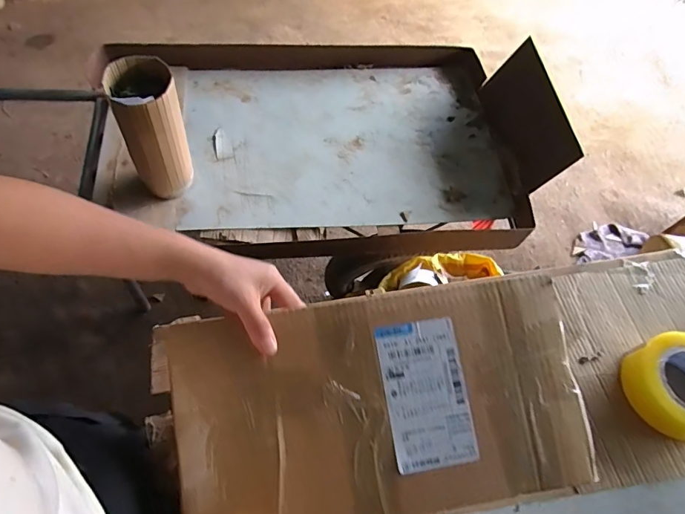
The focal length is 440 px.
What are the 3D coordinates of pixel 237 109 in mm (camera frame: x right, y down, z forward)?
(-294, -409, 1208)

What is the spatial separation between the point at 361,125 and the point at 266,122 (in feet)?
0.86

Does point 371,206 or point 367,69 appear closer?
point 371,206

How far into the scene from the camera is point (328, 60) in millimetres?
1295

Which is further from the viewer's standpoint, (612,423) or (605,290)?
(605,290)

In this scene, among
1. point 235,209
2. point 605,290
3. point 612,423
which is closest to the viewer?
point 612,423

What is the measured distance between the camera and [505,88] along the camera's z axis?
1235 mm

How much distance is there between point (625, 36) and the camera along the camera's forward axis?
6.929 ft

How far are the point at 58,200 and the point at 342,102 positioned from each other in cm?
102.2

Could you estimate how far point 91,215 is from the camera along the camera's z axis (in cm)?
34.2

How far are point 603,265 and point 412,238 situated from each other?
1.434 feet

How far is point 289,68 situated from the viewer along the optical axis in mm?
1282

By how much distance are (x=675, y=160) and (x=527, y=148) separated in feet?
3.37

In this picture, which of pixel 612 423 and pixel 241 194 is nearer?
pixel 612 423

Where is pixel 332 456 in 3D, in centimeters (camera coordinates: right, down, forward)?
(-1.0, 17.4, 38.6)

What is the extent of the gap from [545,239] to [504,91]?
60.6cm

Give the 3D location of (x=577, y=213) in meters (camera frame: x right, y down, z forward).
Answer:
(0.841, -0.157, 1.675)

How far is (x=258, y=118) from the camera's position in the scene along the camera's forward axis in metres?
1.20

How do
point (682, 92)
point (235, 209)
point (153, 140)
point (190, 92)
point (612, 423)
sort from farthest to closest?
point (682, 92)
point (190, 92)
point (235, 209)
point (153, 140)
point (612, 423)

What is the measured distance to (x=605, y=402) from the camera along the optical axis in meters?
0.59

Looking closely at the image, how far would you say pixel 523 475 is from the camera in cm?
41.6

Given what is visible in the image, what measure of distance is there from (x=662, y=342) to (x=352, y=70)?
3.424 feet

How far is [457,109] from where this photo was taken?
1.28 meters
